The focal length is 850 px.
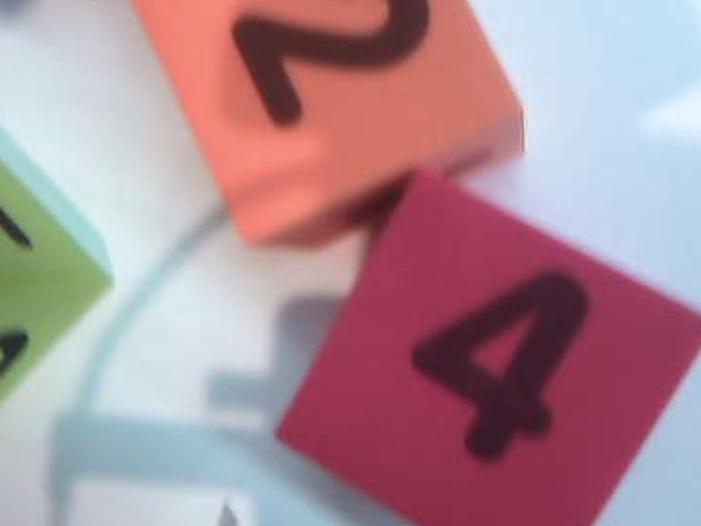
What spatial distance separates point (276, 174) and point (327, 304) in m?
0.056

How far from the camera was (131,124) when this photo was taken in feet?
0.647

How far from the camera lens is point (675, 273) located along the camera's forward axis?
0.174m

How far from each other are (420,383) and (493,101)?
4.5 centimetres

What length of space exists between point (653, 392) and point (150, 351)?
11.5cm

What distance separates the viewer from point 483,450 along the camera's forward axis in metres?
0.132

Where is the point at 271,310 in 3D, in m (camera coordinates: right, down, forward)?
(-0.018, 0.011, 0.191)

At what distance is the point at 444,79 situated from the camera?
0.435 feet

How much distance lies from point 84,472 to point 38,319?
42 millimetres

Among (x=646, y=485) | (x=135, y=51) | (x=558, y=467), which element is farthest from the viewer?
(x=135, y=51)

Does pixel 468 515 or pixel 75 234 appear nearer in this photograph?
pixel 468 515

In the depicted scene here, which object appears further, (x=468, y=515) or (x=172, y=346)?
(x=172, y=346)

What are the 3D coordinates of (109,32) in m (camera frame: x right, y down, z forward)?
(-0.057, -0.055, 0.198)

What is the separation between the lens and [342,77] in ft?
0.446

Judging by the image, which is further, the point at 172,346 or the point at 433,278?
the point at 172,346

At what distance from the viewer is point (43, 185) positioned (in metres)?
0.202

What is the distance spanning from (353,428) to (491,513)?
0.081 feet

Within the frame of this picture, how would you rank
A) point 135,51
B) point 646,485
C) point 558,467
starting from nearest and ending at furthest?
point 558,467 → point 646,485 → point 135,51

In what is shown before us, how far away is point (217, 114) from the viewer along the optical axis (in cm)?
14.0

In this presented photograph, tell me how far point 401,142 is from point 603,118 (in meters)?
0.062

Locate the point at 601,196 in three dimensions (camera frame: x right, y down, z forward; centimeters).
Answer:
(5.2, -1.4, 17.7)

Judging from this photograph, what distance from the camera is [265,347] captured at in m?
0.191

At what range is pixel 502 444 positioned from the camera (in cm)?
13.2
